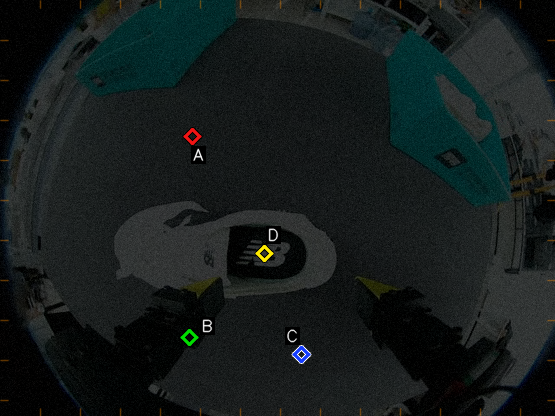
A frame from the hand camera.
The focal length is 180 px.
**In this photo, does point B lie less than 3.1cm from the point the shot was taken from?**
No.

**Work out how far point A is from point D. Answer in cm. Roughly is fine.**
21

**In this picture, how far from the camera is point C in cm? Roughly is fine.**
23

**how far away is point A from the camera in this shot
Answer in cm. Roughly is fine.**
24

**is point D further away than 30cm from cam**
No.

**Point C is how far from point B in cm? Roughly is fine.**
26

